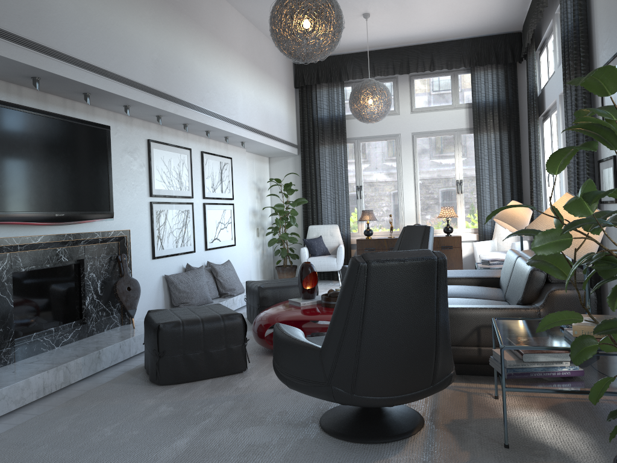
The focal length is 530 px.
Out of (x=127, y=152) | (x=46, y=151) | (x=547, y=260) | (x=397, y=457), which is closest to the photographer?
(x=547, y=260)

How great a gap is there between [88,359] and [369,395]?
6.79 feet

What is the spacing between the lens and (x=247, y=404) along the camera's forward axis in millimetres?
2769

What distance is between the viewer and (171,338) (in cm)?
316

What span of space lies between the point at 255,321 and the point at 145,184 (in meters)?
1.76

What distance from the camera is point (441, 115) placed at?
753 cm

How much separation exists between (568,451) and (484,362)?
0.85 meters

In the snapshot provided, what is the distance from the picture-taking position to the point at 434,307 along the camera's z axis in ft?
6.72

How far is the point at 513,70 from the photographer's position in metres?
7.18

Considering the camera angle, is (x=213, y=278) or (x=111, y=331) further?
(x=213, y=278)

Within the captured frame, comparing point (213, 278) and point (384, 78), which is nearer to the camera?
point (213, 278)

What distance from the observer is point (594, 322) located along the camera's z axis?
1670 mm

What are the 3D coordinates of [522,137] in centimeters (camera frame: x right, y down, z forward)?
(290, -98, 725)

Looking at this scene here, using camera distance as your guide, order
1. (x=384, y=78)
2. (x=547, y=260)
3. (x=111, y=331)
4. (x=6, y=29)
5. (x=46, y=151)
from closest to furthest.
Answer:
(x=547, y=260), (x=6, y=29), (x=46, y=151), (x=111, y=331), (x=384, y=78)

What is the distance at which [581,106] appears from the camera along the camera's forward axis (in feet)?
13.8

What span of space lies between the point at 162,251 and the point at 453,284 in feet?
8.61

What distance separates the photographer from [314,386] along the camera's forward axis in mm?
2164

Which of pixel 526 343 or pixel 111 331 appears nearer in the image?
pixel 526 343

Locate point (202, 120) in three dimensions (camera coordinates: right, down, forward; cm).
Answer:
(-100, -84, 506)

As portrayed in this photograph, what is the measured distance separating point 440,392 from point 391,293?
1109mm

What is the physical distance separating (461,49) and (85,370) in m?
6.17

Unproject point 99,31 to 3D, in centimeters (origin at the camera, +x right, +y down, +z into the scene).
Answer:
(-142, -121, 363)

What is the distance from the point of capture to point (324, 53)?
3.67 meters
